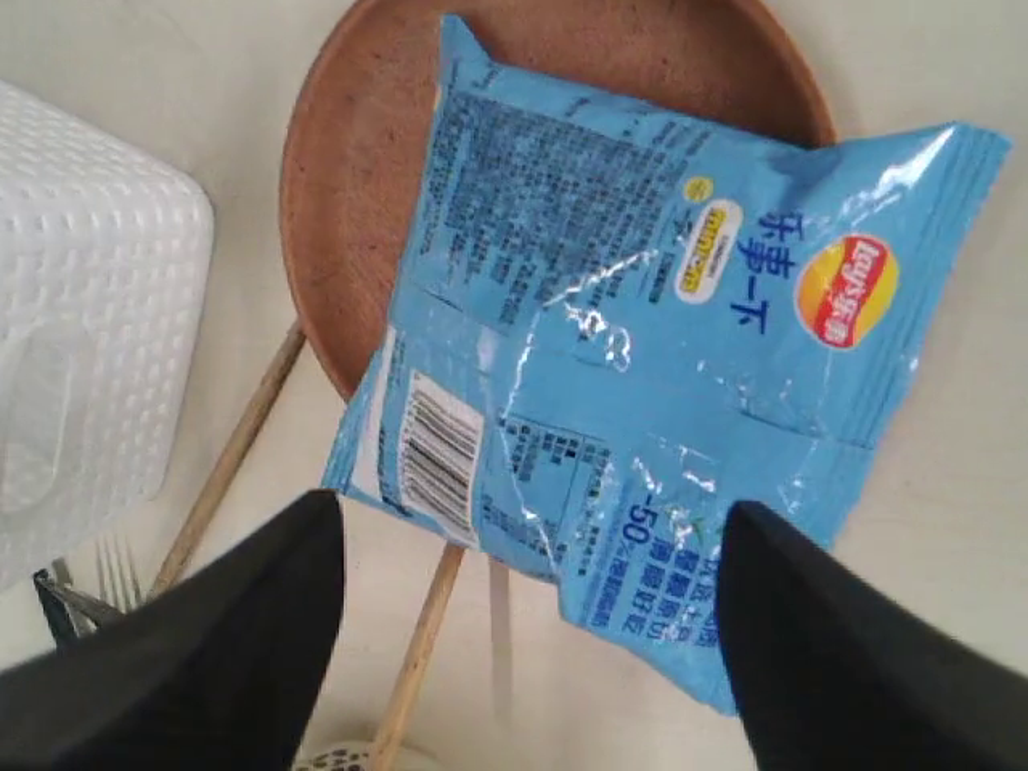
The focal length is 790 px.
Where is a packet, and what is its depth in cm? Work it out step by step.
Position in the image: (659, 312)
Endpoints: (409, 236), (882, 432)
Size in pixels = √((882 - 409)² + (432 - 236)²) = 512 px
True size ≈ 10.4 cm
Distance from the camera = focal length × true size / size in pixels = 790 × 10.4 / 512 = 16.0 cm
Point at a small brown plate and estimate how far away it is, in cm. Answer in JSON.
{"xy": [718, 60], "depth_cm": 17.8}
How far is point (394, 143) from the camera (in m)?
0.219
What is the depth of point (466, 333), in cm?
17.1
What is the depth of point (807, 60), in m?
0.176
